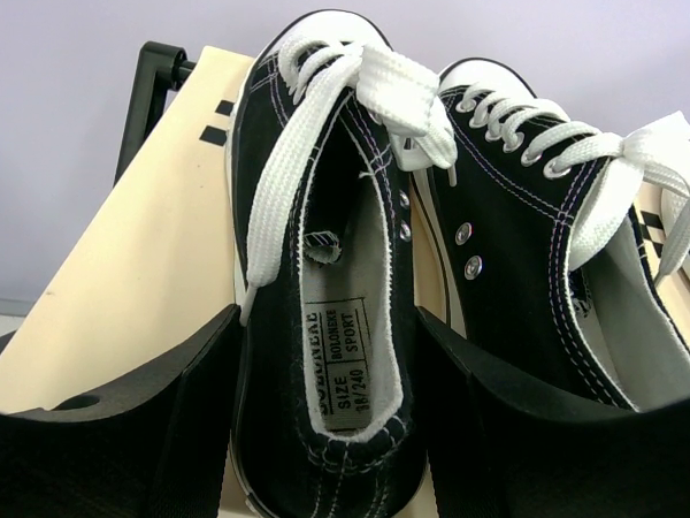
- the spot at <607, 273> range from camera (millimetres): 150
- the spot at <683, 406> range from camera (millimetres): 41
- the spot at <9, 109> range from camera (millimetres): 384
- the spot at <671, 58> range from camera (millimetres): 371
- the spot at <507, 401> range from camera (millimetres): 75
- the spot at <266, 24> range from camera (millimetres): 341
